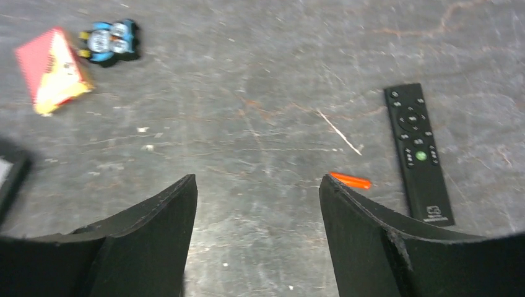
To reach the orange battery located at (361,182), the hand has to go right.
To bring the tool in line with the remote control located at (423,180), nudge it right.
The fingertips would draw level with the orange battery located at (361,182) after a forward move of 6.7 centimeters.
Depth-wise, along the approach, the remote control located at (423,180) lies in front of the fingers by 6.3 centimeters.
